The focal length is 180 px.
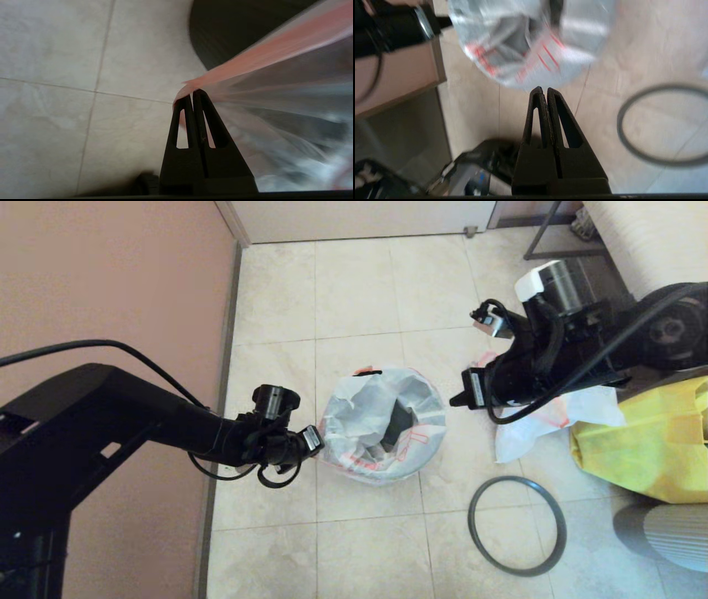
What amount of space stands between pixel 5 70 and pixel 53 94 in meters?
0.071

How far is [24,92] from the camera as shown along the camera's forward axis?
0.300 m

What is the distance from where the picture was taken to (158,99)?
0.392 meters

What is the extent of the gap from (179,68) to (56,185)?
464 mm

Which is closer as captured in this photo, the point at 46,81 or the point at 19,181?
the point at 46,81

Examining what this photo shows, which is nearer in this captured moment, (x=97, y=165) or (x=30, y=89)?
(x=30, y=89)

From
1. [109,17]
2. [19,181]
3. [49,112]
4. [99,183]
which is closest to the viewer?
[109,17]

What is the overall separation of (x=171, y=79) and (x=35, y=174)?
410mm

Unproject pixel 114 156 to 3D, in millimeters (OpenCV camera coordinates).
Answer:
(-163, 145, 470)

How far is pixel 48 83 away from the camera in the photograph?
30.3 cm

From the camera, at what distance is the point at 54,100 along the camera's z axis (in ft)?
1.069

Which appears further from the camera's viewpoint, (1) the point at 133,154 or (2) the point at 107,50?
(1) the point at 133,154

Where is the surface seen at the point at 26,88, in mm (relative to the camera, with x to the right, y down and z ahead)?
(-252, -21, 297)

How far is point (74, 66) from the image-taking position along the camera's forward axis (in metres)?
0.298

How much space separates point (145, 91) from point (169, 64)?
2.93 inches

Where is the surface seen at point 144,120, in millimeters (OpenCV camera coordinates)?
(-74, 45, 419)

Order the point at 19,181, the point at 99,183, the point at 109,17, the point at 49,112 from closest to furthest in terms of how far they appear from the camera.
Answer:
the point at 109,17
the point at 49,112
the point at 19,181
the point at 99,183

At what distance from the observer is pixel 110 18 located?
10.67 inches

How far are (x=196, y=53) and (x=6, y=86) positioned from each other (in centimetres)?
32.6

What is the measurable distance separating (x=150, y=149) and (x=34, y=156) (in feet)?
0.870

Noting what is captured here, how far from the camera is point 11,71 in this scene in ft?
0.898

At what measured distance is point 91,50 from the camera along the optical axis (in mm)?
291

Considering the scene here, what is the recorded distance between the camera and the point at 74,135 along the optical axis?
390mm
